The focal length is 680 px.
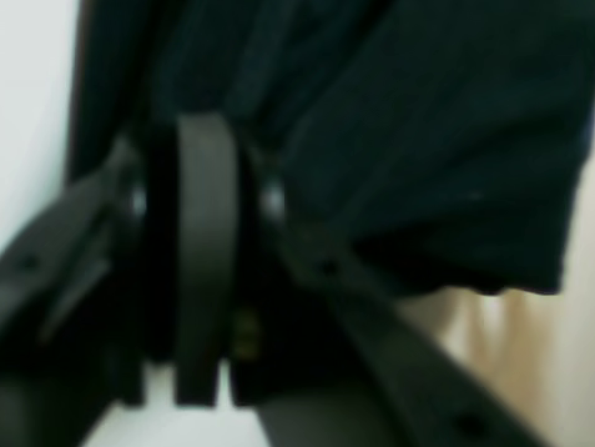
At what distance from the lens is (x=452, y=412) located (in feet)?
0.22

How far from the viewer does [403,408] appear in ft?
0.22

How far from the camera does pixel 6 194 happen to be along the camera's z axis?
5.72 inches

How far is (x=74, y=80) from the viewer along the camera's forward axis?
0.16m

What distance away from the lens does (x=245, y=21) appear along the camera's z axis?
0.578 feet

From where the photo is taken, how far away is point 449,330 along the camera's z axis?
0.33 m

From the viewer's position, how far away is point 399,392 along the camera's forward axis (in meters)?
0.07

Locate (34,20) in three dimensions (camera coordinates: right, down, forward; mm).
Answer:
(-60, -47, 147)

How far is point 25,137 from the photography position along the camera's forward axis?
0.15 meters

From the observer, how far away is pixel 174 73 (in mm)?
169

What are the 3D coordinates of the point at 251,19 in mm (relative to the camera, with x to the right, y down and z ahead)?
(-13, -53, 177)
